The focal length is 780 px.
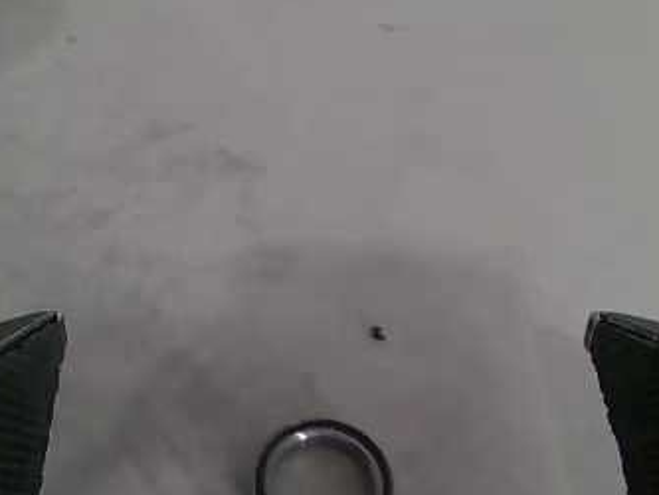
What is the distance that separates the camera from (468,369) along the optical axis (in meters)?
0.124

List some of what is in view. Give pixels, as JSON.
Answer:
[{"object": "small metal ring", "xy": [325, 488]}]

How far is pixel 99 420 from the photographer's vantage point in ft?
0.368

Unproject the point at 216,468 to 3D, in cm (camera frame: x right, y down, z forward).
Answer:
(-1.6, 3.2, 11.0)

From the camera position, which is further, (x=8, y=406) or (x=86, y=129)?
(x=86, y=129)

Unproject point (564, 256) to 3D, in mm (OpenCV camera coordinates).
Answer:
(41, 2, 140)

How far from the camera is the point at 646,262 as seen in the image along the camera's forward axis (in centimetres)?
14.0

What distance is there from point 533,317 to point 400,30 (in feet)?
0.251

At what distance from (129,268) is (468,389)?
0.058 metres

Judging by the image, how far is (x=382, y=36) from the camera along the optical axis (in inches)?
6.86

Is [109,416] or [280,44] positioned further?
[280,44]

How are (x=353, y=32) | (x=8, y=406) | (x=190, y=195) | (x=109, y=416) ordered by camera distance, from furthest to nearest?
1. (x=353, y=32)
2. (x=190, y=195)
3. (x=109, y=416)
4. (x=8, y=406)

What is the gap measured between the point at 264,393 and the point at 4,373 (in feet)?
0.156

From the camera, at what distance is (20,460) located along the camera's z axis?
0.269ft

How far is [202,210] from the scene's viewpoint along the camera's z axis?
139mm

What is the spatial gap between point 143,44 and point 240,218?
53 millimetres

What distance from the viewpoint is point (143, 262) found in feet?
0.429

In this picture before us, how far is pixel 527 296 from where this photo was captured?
13.4 cm
